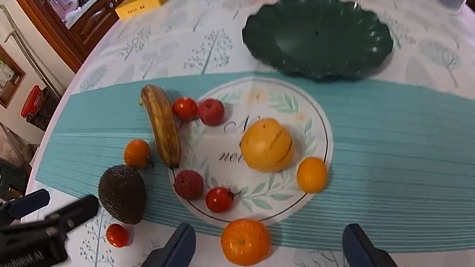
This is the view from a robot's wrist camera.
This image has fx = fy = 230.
If the orange at (246,241) were pushed sideways until it fit snugly against the brown banana at (163,127), which way would it travel in the photo, right or left?
left
To tow the brown banana at (163,127) over to the big yellow citrus at (267,145), which way should the robot drag it, right or left?
right
Treating the picture as a map oriented with south at the top, which is further south: the orange at (246,241) or the dark avocado at (123,193)?
the dark avocado
Scanning the image right to left, which of the printed white circle at (321,131) or the orange at (246,241) would the arm reach last?
the orange
If the image is revealed gradually from the bottom up, which of the big yellow citrus at (267,145) or the orange at (246,241) appears first?
the orange
If you read the photo like a line of Hebrew text, does the dark avocado at (123,193) come after or before the middle?
after
